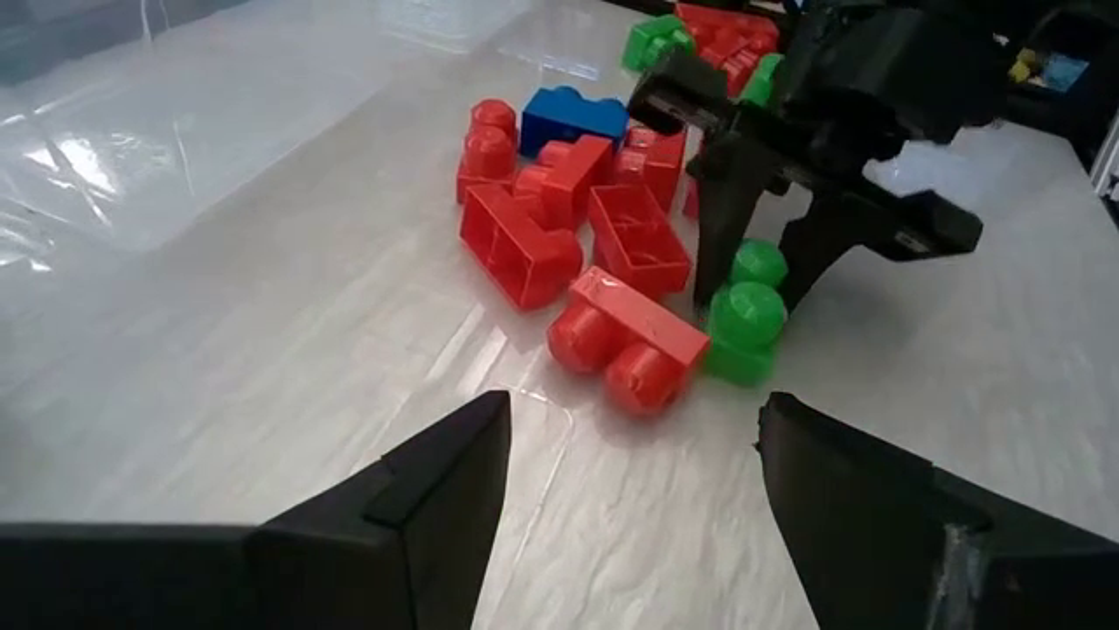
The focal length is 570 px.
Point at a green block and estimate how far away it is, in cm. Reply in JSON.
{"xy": [654, 27], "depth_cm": 48.8}
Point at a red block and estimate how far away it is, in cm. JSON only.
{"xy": [616, 333], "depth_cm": 24.1}
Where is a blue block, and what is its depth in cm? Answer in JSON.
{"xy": [562, 116], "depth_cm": 35.0}
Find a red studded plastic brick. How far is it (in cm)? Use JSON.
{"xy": [639, 247], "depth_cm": 27.1}
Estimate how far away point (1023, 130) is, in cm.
53.3
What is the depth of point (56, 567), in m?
0.035
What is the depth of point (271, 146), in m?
0.342
